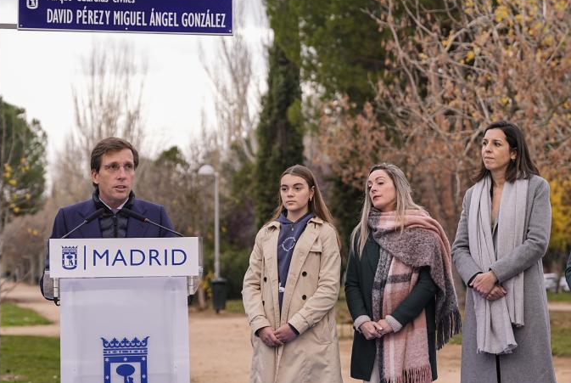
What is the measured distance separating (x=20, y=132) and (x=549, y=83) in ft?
104

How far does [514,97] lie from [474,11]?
6.35 m

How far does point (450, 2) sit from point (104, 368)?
2179cm

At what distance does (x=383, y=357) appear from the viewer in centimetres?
615

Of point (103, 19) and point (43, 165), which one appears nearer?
point (103, 19)

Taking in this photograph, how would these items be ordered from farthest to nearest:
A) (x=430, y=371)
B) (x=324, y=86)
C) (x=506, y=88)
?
1. (x=324, y=86)
2. (x=506, y=88)
3. (x=430, y=371)

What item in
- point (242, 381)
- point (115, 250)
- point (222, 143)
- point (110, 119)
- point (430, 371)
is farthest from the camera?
point (222, 143)

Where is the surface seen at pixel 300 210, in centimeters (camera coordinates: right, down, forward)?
(9, 12, 653)

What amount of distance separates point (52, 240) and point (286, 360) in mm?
1748

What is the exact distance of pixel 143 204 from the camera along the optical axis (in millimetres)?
5806

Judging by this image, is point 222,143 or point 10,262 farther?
point 10,262

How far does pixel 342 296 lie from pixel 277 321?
108ft

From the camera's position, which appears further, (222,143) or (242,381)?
(222,143)

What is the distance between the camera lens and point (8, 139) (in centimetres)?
4536

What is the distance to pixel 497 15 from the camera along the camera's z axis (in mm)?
16838

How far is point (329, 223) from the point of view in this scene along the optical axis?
21.4 feet

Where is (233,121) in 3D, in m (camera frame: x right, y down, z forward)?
(-2.26, -3.05, 46.08)

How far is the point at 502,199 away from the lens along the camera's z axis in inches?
244

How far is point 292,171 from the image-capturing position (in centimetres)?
649

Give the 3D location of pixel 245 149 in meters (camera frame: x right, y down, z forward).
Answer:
(-1.70, -1.77, 44.89)

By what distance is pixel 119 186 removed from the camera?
564 cm

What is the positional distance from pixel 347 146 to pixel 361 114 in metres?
1.02

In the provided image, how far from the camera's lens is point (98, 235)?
5.70 m
